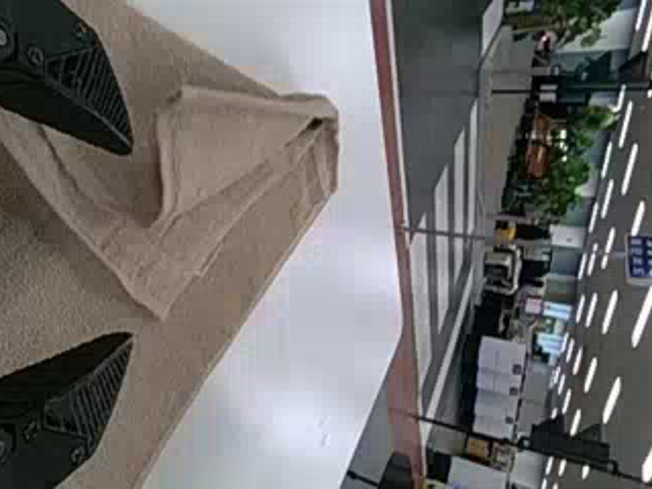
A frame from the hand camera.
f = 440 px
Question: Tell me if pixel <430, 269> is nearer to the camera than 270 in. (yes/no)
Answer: yes

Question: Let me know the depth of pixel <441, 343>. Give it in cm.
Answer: 620.0

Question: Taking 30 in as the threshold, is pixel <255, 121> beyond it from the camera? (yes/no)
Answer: no

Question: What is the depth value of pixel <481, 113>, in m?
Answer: 6.587

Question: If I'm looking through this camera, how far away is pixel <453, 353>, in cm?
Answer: 726.0

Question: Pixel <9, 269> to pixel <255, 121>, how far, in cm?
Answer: 16.0

